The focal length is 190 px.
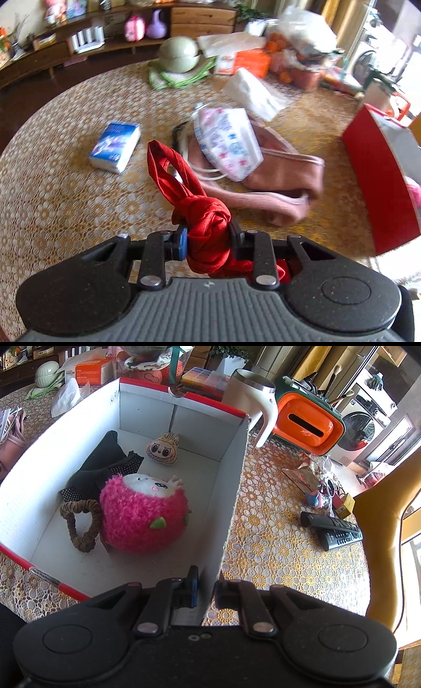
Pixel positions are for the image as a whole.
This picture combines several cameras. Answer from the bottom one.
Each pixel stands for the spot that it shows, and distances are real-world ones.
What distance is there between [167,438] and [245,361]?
1585 mm

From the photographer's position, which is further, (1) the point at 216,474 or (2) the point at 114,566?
(1) the point at 216,474

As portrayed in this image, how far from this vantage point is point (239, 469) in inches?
7.33

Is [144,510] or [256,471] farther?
[256,471]

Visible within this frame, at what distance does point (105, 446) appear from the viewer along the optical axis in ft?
0.846

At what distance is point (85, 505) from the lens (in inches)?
6.63

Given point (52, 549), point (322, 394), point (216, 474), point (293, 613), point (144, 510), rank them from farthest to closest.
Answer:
1. point (322, 394)
2. point (216, 474)
3. point (52, 549)
4. point (144, 510)
5. point (293, 613)

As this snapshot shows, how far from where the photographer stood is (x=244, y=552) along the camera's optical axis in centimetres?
27.1

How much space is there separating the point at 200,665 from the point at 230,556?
22.3 cm

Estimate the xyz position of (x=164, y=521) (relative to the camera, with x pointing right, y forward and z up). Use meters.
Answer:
(-0.036, 0.169, 0.004)

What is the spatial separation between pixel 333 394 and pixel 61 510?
5.652 ft

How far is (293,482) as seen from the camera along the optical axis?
0.373 metres

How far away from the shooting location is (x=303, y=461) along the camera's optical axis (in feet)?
1.248

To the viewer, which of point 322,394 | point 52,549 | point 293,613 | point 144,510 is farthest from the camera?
point 322,394

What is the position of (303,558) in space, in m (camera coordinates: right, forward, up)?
(0.164, 0.295, -0.056)

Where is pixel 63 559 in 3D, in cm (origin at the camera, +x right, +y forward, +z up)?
(-17.3, 18.8, -4.1)

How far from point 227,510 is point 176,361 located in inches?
14.39

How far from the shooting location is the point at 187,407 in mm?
252

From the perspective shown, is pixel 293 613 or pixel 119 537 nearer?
pixel 293 613

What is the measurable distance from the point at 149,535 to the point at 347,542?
0.377 m

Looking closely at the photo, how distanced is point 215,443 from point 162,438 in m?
0.085

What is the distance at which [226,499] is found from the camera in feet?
0.626

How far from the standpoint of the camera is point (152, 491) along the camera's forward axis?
0.179 m
